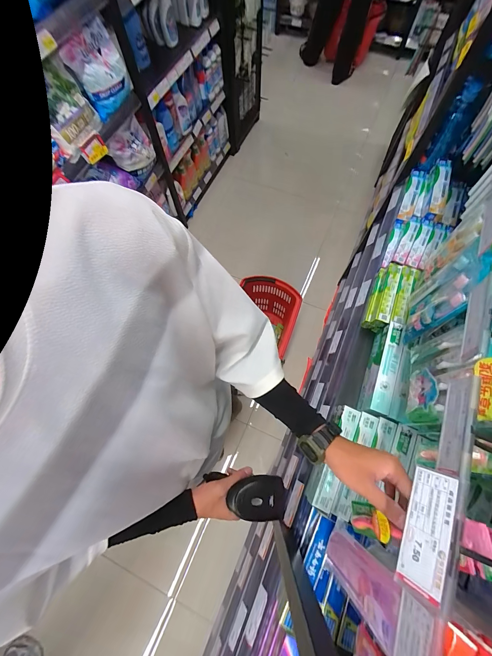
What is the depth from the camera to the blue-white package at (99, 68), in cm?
99.6
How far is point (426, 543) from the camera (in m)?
0.240
